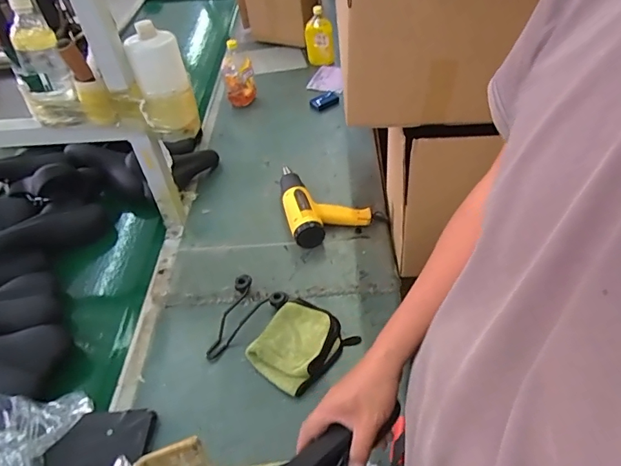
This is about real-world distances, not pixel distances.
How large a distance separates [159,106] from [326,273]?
48.1cm

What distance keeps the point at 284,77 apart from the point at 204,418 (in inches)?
47.66

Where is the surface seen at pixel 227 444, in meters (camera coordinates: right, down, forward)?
(-0.133, 0.348, 0.772)

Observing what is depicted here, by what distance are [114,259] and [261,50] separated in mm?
1030

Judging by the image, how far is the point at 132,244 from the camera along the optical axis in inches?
48.86

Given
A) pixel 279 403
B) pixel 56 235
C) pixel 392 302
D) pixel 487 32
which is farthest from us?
pixel 56 235

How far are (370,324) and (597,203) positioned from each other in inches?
28.73

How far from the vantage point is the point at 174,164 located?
115.5cm

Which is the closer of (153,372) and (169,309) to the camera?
(153,372)

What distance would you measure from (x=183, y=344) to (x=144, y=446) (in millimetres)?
184

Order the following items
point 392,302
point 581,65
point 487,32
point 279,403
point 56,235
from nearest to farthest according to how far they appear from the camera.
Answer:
point 581,65
point 487,32
point 279,403
point 392,302
point 56,235

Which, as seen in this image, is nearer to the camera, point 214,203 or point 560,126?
point 560,126

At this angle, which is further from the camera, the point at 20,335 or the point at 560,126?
the point at 20,335

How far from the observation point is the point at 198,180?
1.26m

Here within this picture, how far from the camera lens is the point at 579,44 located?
236 mm

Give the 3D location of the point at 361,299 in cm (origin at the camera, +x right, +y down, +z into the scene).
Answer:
(10.9, 13.7, 93.2)

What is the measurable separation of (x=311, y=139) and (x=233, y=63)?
1.167 feet

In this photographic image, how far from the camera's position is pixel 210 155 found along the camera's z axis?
1257mm

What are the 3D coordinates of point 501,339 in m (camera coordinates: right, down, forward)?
(0.114, 0.063, 0.262)

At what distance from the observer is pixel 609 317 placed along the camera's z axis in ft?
0.60

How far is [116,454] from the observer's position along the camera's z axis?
2.496 feet

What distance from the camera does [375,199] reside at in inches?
43.80

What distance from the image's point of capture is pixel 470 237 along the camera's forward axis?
490 millimetres
